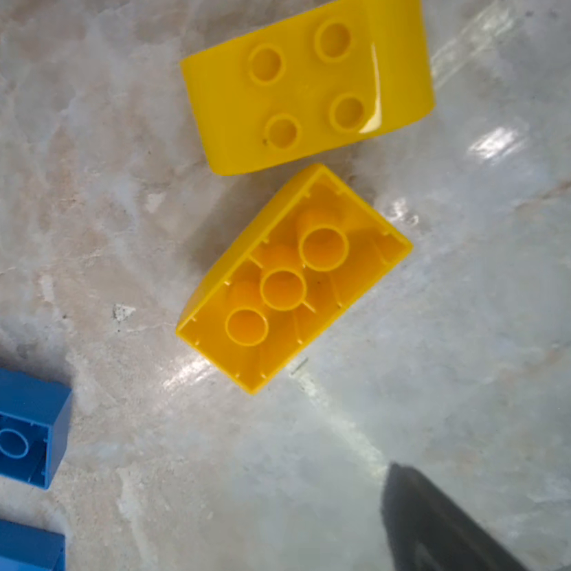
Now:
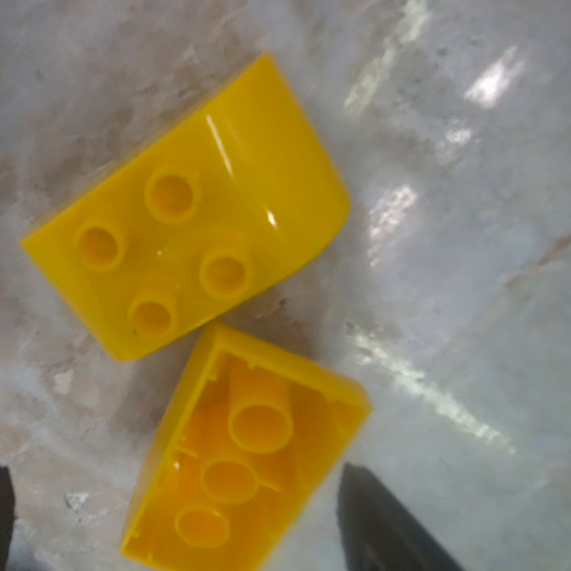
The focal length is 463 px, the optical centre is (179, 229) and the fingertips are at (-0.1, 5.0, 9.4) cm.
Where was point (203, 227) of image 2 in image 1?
[346, 72]
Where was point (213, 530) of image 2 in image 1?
[254, 331]
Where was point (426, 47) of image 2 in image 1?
[519, 7]
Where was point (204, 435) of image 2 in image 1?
[275, 249]
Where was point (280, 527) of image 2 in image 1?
[308, 336]
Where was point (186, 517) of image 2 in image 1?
[238, 314]
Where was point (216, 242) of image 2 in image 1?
[350, 87]
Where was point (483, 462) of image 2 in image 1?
[453, 352]
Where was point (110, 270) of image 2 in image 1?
[267, 86]
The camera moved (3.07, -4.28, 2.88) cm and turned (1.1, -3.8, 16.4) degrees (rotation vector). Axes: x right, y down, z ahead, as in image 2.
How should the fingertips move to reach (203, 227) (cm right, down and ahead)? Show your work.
In image 1: (346, 72)
Lens distortion: small
Corrected for the turn = (346, 72) rotated by (-1.1, 3.8, -16.4) degrees = (328, 33)
Shift in y = 33 - 227 = -194 px
Pixels from centre = 33 - 229 = -196 px
Depth = (focal length * move down - pixels from centre * move ahead) / shift = (463 * (-4.28) - (-196) * 2.88) / (-194) = (-1981.64 - (-564.48)) / (-194) = -1417.16 / (-194) = 7.3 cm
Right of the camera = (x - centre x) * depth / focal length = (203 - 179) * 7.3 / 463 = 0.4 cm
Down from the camera = (y - centre y) * depth / focal length = (227 - 229) * 7.3 / 463 = 0.0 cm
Offset = (right, down, depth) - fingertips = (0.4, 0.0, 7.3) - (-0.1, 5.0, 9.4) = (0.5, -5.0, -2.1) cm
Between the fingers? no
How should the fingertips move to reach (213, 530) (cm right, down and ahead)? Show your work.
In image 1: (254, 331)
Lens distortion: small
Corrected for the turn = (254, 331) rotated by (-1.1, 3.8, -16.4) degrees = (314, 312)
Shift in y = 312 - 530 = -218 px
Pixels from centre = 312 - 229 = 83 px
Depth = (focal length * move down - pixels from centre * move ahead) / shift = (463 * (-4.28) - 83 * 2.88) / (-218) = (-1981.64 - 239.04) / (-218) = -2220.68 / (-218) = 10.2 cm
Right of the camera ~ 0.8 cm
Down from the camera ~ 6.2 cm
Offset = (right, down, depth) - fingertips = (0.8, 6.2, 10.2) - (-0.1, 5.0, 9.4) = (0.9, 1.2, 0.8) cm
Between the fingers? maybe
